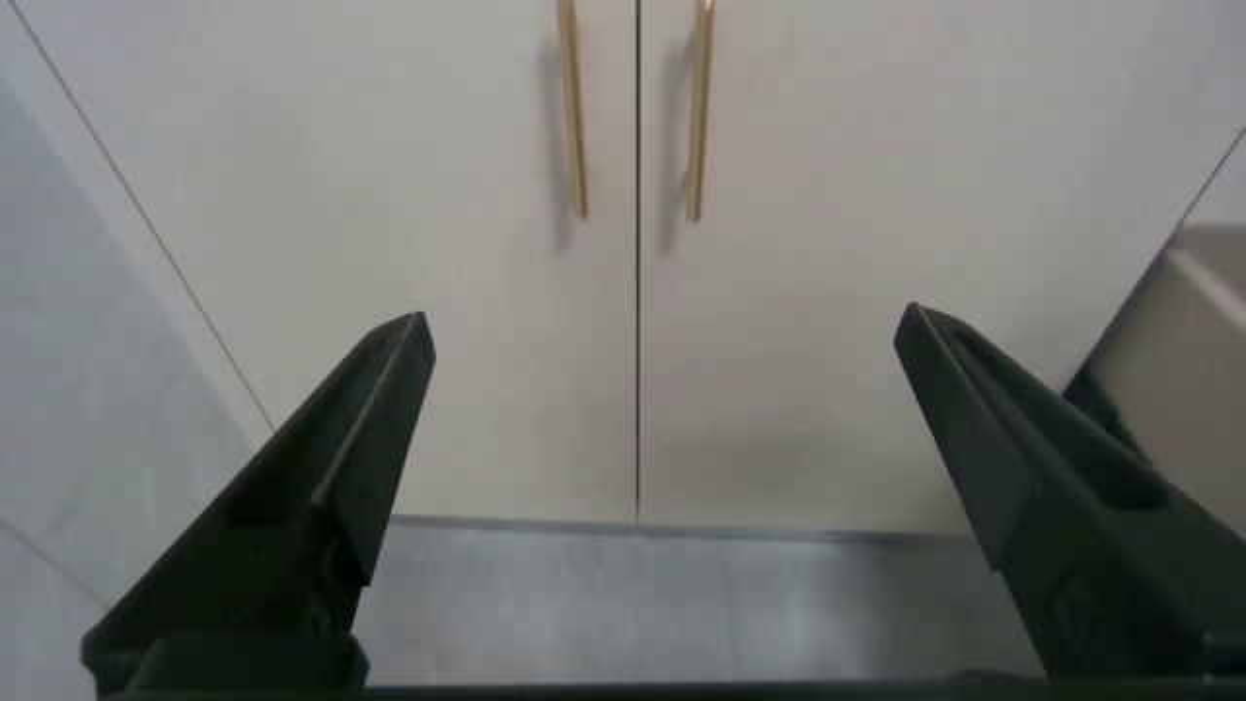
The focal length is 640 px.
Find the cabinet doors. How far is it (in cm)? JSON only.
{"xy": [838, 254], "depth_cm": 49.7}
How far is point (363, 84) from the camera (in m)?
0.416
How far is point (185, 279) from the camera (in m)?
0.536
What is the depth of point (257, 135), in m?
0.445
